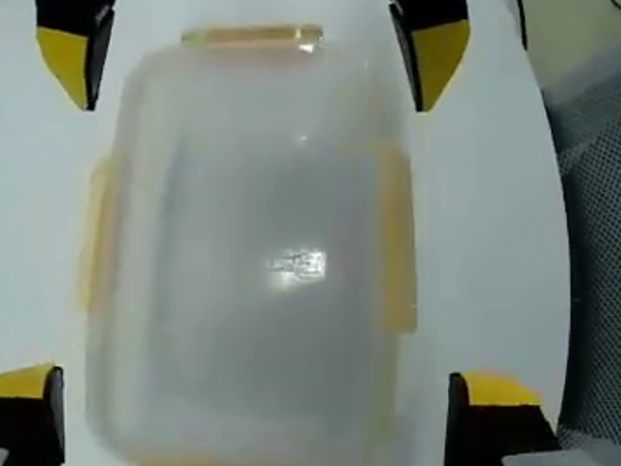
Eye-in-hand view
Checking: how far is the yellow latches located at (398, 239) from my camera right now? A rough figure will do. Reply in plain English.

The camera is separated from the yellow latches located at (398, 239) by 20 centimetres.

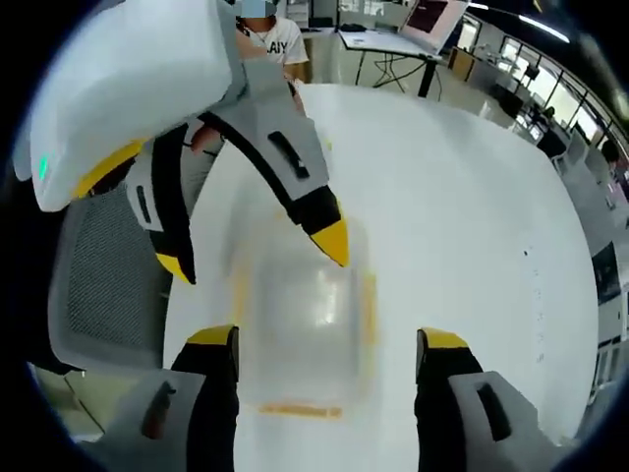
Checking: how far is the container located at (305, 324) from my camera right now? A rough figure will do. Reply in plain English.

The camera is separated from the container located at (305, 324) by 22 centimetres.

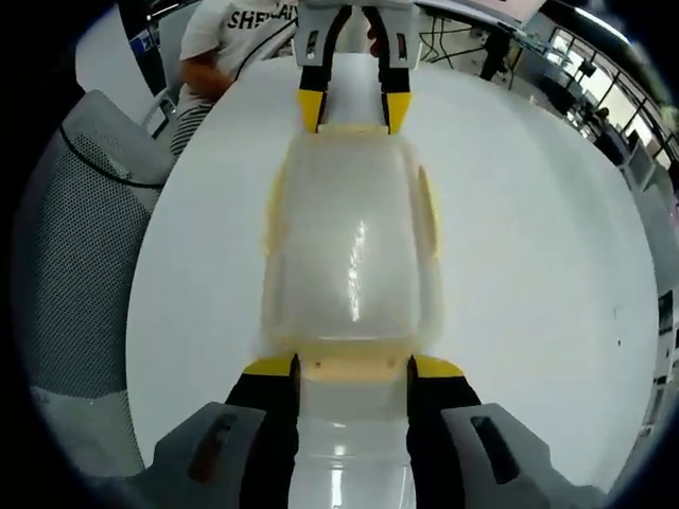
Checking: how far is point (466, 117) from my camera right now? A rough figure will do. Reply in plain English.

The camera is separated from point (466, 117) by 21 centimetres.

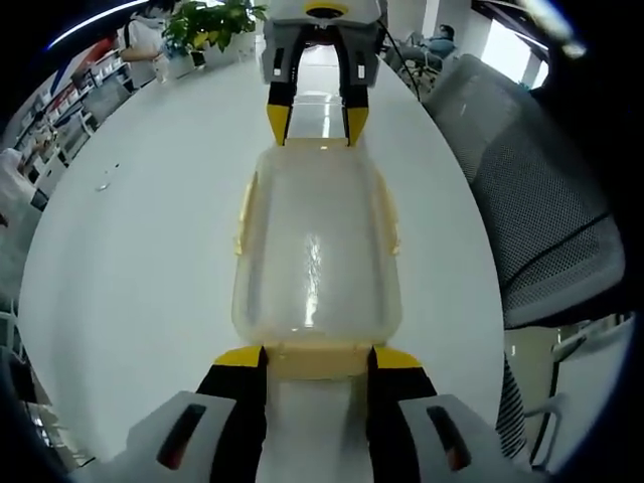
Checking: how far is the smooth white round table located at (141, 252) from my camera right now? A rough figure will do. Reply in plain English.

The camera is separated from the smooth white round table located at (141, 252) by 18 centimetres.

